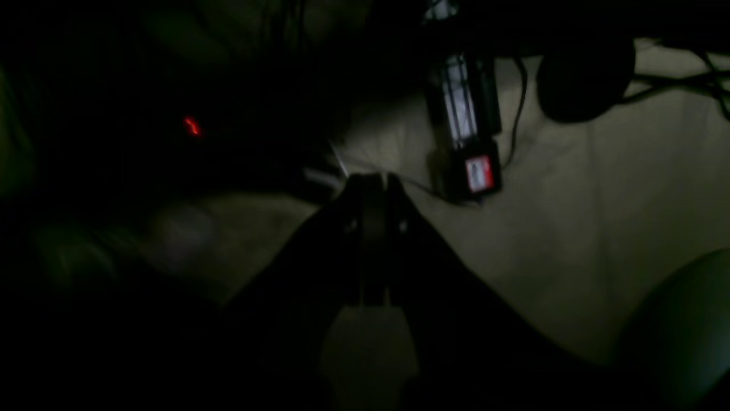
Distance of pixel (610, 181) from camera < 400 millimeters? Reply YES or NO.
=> NO
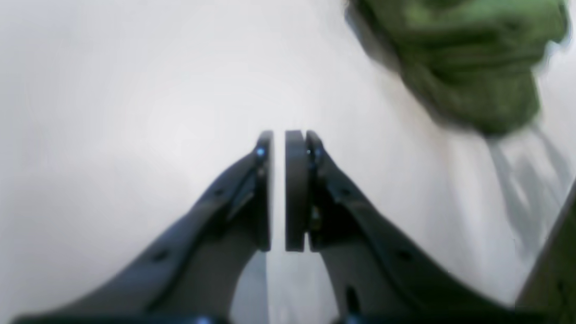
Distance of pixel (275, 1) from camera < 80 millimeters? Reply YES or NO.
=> NO
